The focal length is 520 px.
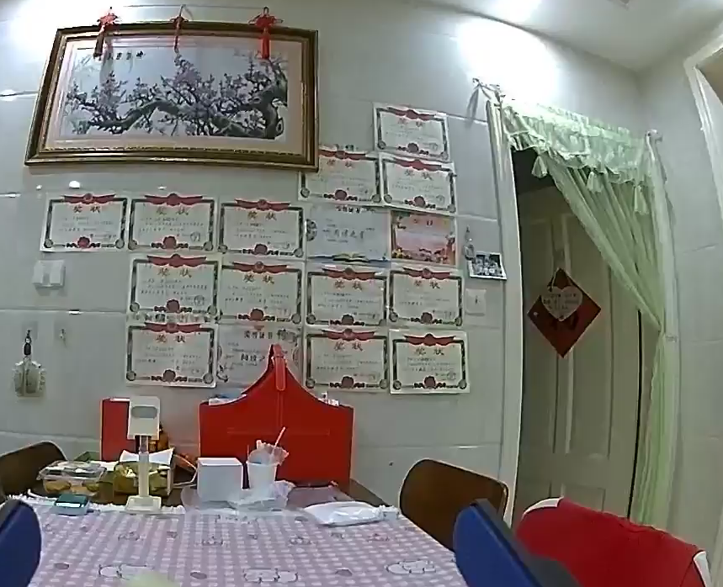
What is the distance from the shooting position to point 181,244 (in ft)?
5.03

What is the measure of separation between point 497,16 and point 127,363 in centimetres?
205.6

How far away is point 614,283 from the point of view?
89.56 inches

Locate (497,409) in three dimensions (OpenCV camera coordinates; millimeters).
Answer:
(482, 381, 1732)

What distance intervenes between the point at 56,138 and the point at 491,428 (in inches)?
69.29

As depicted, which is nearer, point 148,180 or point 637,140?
point 148,180

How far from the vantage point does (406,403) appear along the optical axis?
164.4cm

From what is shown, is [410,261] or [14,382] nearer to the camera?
[14,382]

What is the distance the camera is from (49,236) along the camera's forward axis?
1422 millimetres

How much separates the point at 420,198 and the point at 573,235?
1.11 m

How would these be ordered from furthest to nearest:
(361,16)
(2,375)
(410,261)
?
(361,16) → (410,261) → (2,375)

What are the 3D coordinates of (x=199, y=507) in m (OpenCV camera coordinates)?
(-0.323, 0.441, 0.972)

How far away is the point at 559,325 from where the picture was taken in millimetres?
2484

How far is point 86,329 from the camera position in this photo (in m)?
1.41

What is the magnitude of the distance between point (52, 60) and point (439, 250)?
1522 mm

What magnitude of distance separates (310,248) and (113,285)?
0.62 metres

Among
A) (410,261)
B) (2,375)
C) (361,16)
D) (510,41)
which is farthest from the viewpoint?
(510,41)

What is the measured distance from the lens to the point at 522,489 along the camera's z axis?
99.26 inches

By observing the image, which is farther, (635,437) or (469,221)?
(635,437)

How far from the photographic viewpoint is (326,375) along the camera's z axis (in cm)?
158.8

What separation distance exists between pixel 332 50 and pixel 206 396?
1307 millimetres

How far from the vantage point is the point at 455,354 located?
171.6 cm

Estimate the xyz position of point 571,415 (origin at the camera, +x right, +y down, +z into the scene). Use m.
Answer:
(1.051, 0.551, 2.367)
